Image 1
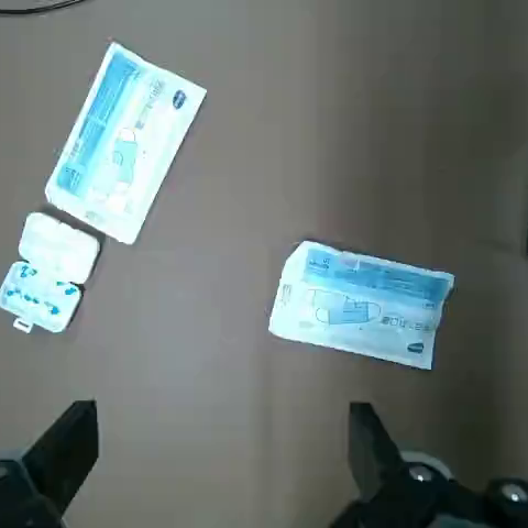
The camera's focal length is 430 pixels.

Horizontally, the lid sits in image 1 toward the left.
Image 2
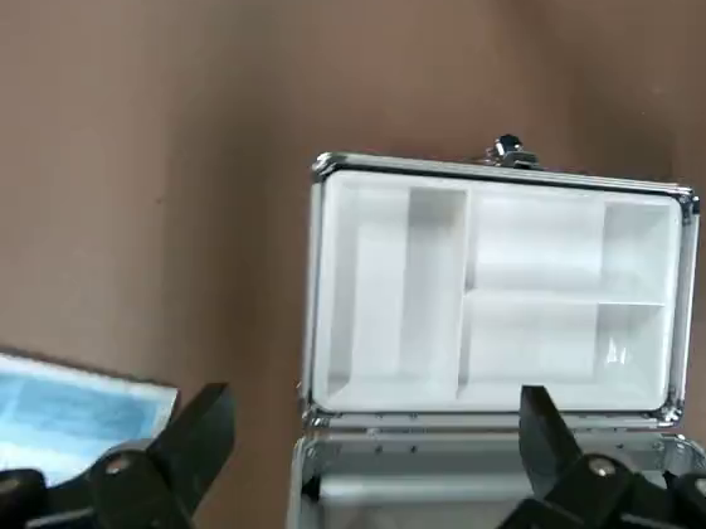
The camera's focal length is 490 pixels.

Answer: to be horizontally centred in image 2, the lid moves left.
